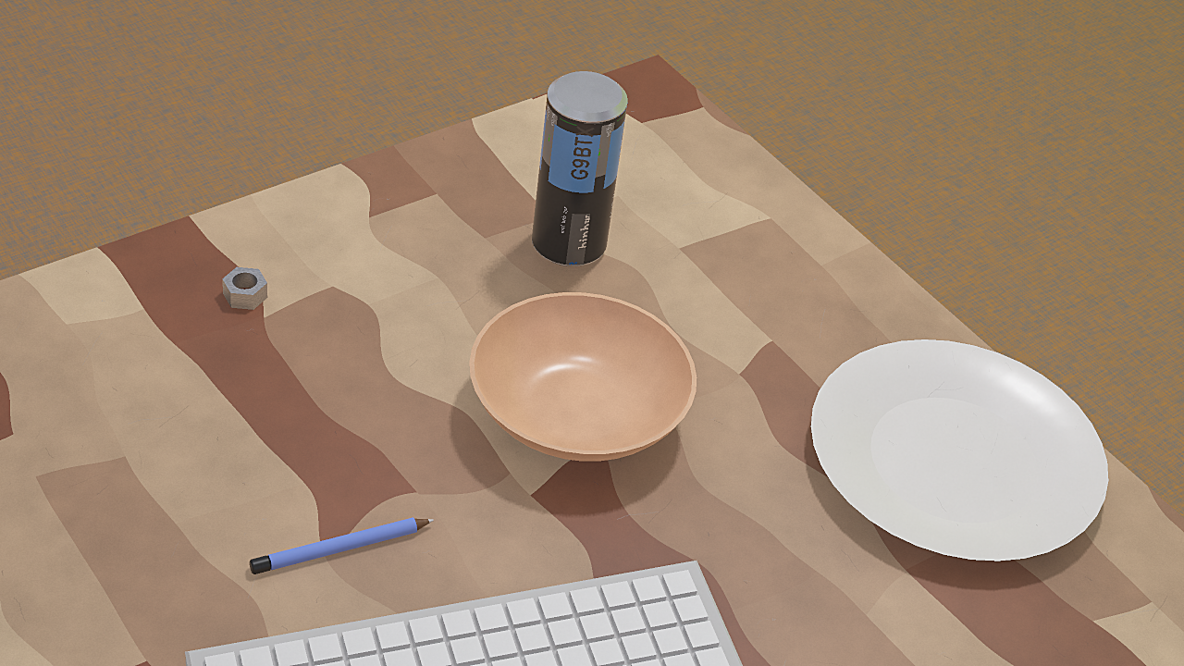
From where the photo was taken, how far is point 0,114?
2.781m

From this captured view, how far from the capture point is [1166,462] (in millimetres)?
2515

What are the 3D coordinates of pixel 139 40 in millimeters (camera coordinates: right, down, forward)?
(-692, -448, 2944)

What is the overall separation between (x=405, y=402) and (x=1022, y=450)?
400mm

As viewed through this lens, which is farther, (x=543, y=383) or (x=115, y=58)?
(x=115, y=58)

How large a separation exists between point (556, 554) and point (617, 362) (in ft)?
0.536

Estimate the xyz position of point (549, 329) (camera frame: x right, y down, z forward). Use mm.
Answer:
(-28, -2, 1262)

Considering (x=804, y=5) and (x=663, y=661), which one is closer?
(x=663, y=661)

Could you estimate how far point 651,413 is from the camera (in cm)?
123.0

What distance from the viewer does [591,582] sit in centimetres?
111.9

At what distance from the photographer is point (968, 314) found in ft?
8.809

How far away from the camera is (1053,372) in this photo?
261.8cm

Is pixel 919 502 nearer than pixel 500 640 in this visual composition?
No

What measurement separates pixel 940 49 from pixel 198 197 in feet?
4.072

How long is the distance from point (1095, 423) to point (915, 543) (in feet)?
4.825

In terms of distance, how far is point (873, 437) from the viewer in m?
1.242

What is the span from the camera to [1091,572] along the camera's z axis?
118.4 centimetres
